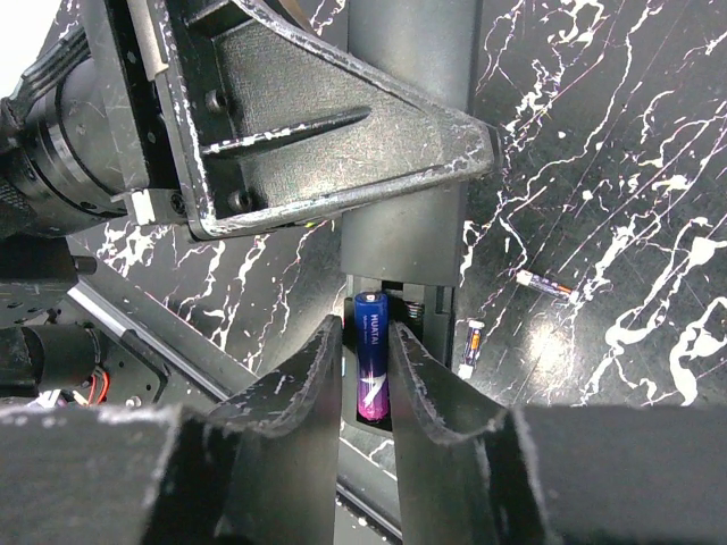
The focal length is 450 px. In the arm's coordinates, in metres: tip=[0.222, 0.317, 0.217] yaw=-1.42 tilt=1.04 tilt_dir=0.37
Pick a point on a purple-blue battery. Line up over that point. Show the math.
Purple-blue battery: at (372, 353)
Going straight down, the gripper lands at: (362, 335)
Offset right in the image ≈ 0.006 m
Offset up in the image ≈ -0.006 m
Image right, in the arm's axes = (cos(yaw), sin(yaw)) = (cos(-1.42), sin(-1.42)) = (0.150, -0.989)
Image up, in the arm's axes = (-sin(yaw), cos(yaw)) = (0.989, 0.150)
Move = offset right * image right + offset up * image up = 0.006 * (0.150, -0.989) + (-0.006) * (0.989, 0.150) = (-0.005, -0.007) m
New position = tip + move = (0.222, 0.317) + (-0.005, -0.007) = (0.217, 0.310) m
Distance to move = sqrt((-0.005)^2 + (-0.007)^2) = 0.009 m
Already lined up (within 0.02 m)? 0.009 < 0.02, so yes
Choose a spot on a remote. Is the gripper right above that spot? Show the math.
Remote: at (403, 243)
Going straight down, the gripper lands at: (362, 335)
Offset right in the image ≈ 0.019 m
Offset up in the image ≈ 0.026 m
Image right, in the arm's axes = (cos(yaw), sin(yaw)) = (cos(-1.42), sin(-1.42)) = (0.150, -0.989)
Image up, in the arm's axes = (-sin(yaw), cos(yaw)) = (0.989, 0.150)
Move = offset right * image right + offset up * image up = 0.019 * (0.150, -0.989) + 0.026 * (0.989, 0.150) = (0.029, -0.015) m
New position = tip + move = (0.222, 0.317) + (0.029, -0.015) = (0.251, 0.302) m
Distance to move = sqrt(0.029^2 + (-0.015)^2) = 0.033 m
Lined up (within 0.02 m)? 0.033 >= 0.02, so no
